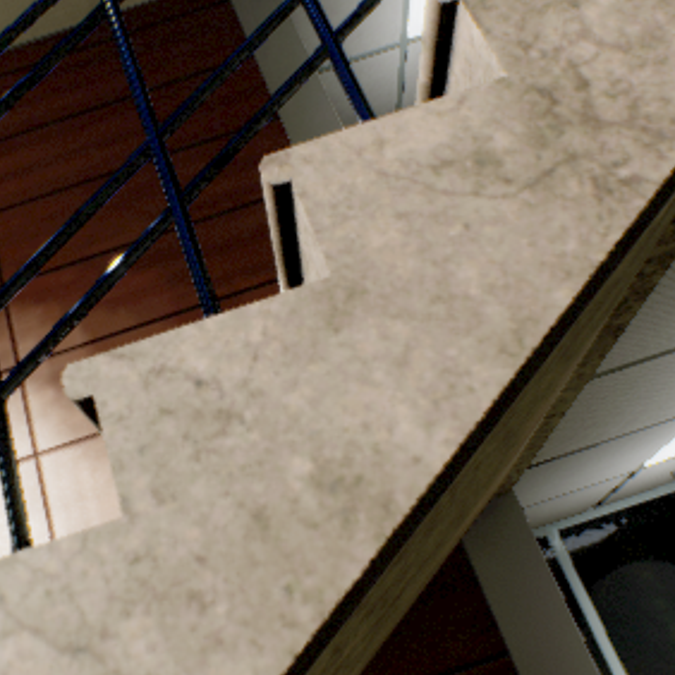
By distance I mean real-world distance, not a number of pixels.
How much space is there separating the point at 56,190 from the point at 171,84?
0.94 metres

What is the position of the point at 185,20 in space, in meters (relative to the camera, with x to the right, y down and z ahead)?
(-0.96, -1.94, 4.78)

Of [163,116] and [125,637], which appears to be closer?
[125,637]

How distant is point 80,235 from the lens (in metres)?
4.09

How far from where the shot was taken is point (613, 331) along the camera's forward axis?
6.51 ft

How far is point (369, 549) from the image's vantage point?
68 centimetres

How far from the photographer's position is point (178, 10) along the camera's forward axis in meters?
4.82

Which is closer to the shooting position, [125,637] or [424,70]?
[125,637]

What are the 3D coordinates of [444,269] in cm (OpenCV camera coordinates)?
(10, -7, 81)

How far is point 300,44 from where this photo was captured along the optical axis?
4612 mm

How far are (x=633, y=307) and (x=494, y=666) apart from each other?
6.13 ft

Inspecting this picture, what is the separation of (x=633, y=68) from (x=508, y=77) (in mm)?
134

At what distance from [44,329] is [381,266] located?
11.2ft

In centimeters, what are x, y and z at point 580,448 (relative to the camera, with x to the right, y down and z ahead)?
(106, 51, 355)

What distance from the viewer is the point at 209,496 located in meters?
0.70

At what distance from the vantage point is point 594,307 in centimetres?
119

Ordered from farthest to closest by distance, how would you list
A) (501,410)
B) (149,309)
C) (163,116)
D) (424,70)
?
(163,116) → (149,309) → (424,70) → (501,410)

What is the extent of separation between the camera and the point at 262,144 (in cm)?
433

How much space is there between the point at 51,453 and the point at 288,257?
294cm

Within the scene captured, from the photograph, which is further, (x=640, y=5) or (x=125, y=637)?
(x=640, y=5)

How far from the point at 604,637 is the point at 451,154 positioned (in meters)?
4.88

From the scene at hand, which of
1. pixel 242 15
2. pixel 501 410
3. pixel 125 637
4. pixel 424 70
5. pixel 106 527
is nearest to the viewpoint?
pixel 125 637

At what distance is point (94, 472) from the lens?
349 cm
